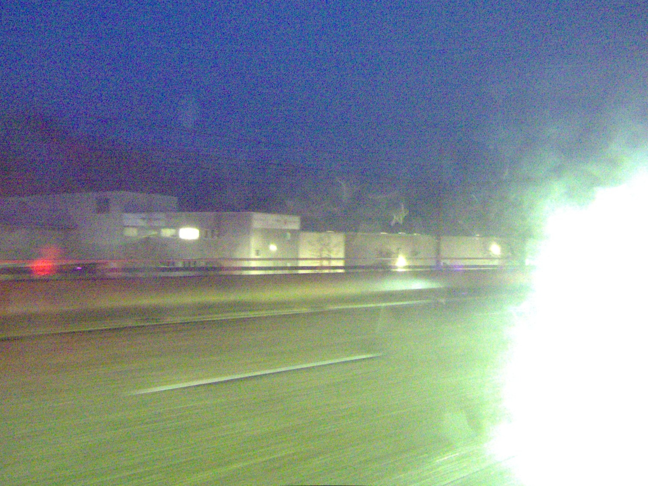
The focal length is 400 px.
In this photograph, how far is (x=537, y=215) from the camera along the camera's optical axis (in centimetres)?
4468

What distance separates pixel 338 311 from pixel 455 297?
4.00m

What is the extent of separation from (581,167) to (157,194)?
5685cm

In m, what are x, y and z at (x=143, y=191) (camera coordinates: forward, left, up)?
(60.41, 27.19, 7.37)

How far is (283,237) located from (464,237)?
43429 mm

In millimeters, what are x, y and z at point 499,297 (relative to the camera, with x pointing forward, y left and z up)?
(11899, -5261, -1560)

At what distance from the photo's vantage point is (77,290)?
6.77 m

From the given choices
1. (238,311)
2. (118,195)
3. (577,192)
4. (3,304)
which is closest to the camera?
(3,304)

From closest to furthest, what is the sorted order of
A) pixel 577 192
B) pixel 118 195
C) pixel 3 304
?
pixel 3 304
pixel 577 192
pixel 118 195

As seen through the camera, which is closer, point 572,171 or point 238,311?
point 238,311

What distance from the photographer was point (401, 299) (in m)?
10.2

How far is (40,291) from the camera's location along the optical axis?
657cm

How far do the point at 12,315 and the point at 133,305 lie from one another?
67.2 inches

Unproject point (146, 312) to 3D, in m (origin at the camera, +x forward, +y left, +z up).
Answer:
(7.26, 3.22, -1.21)

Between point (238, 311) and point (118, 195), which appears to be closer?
point (238, 311)

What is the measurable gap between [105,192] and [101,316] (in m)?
59.8

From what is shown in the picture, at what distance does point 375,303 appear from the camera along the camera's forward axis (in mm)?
9665

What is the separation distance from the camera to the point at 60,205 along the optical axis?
214ft

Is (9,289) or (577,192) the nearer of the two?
(9,289)

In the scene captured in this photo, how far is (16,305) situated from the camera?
20.9ft

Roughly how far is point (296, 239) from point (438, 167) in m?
23.4

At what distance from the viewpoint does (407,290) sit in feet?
34.1

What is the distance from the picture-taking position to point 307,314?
8.74 metres
